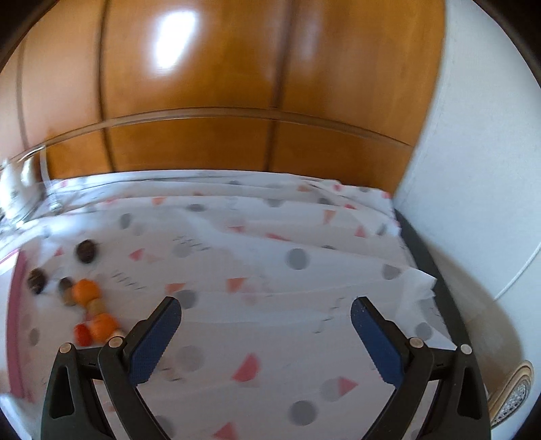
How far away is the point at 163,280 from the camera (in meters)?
0.258

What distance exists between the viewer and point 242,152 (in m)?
0.416

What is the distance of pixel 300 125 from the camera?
38.0 cm

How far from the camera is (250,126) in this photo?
0.378 metres

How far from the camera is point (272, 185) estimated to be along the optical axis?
440 mm

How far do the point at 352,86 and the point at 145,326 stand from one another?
1.581 feet

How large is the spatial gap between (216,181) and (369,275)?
342 mm

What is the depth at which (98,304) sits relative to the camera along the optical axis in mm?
188

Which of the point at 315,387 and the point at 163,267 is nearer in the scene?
the point at 315,387

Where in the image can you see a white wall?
(473, 169)

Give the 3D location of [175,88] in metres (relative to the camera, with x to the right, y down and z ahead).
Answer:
(-0.175, -0.285, 0.298)

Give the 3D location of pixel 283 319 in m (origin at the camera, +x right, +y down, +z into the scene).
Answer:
(0.021, 0.102, 0.243)

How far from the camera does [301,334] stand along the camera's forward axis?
0.752 feet

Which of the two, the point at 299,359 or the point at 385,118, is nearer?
the point at 299,359

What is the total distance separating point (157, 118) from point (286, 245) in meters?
0.364

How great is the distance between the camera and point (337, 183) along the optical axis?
1.383ft

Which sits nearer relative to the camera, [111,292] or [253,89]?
[111,292]

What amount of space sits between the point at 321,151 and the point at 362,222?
0.183 m
